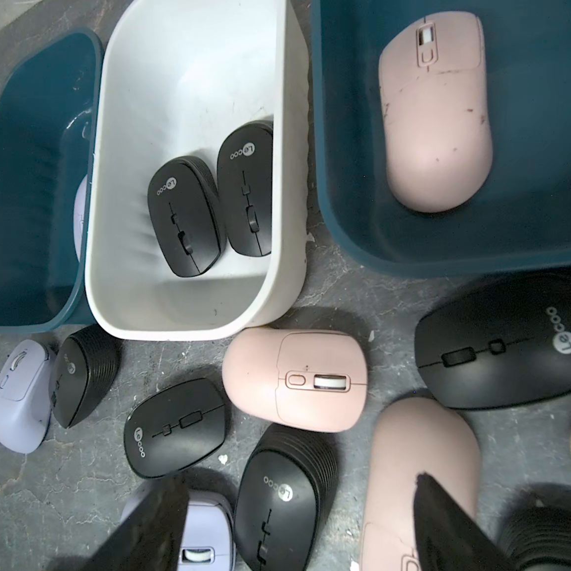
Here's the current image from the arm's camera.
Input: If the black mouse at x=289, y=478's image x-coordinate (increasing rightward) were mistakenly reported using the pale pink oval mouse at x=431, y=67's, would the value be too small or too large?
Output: Too large
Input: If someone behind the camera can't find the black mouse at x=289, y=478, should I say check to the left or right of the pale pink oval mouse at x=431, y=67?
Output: Left
